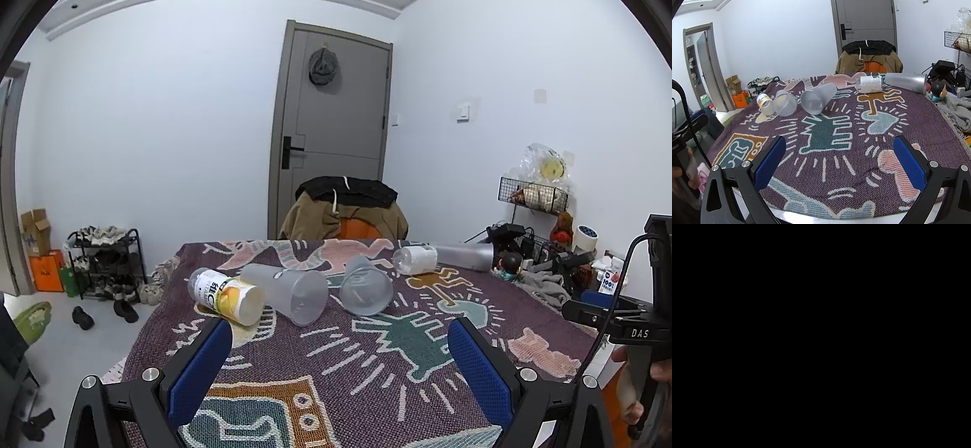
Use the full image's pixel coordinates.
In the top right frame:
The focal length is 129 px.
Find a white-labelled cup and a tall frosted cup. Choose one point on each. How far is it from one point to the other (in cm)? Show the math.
White-labelled cup: at (869, 84), depth ≈ 47.3 cm
Tall frosted cup: at (908, 82), depth ≈ 46.4 cm
Offset in the image plane ≈ 16.4 cm
Depth offset = 47.3 − 46.4 = 0.9 cm
Distance = √(offset in the image plane² + depth offset²) = √(16.4² + 0.9²) = 16.4 cm
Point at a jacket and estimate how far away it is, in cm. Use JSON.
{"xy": [868, 56], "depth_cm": 110.3}
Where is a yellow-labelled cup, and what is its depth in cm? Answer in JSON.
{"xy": [765, 105], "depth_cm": 42.2}
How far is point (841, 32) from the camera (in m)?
1.606
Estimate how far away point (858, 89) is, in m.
0.494
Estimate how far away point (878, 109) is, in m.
0.401
